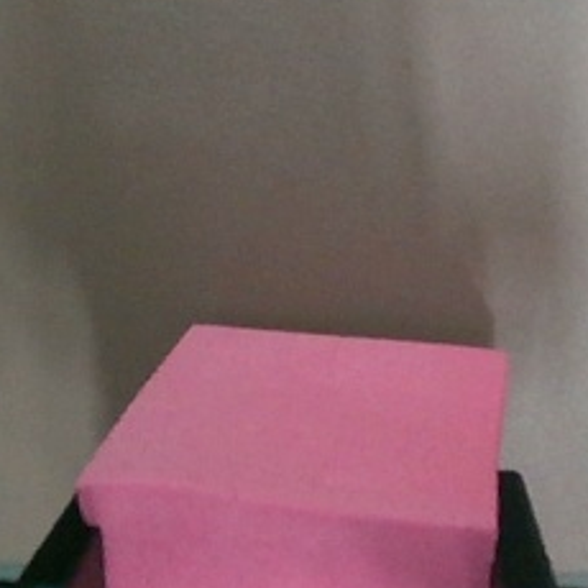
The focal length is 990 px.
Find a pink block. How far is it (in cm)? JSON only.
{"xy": [290, 497], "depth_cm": 13.4}
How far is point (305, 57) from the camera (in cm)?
18.5
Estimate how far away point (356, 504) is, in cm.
13.2
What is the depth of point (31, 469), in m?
0.210
